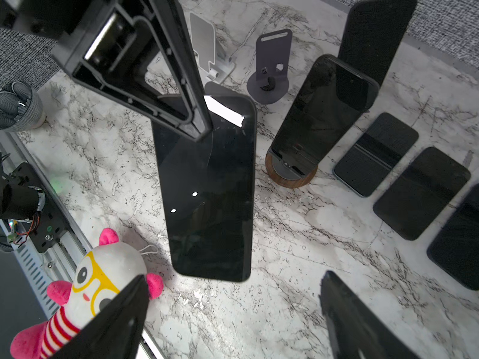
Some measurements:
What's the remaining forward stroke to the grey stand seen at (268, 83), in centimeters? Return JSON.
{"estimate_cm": 34.5}
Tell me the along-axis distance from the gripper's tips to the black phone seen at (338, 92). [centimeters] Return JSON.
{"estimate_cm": 16.6}
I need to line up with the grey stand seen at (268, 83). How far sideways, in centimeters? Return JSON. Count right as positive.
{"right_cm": 8.2}
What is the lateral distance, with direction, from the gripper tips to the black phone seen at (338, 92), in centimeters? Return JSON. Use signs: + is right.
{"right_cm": 12.3}
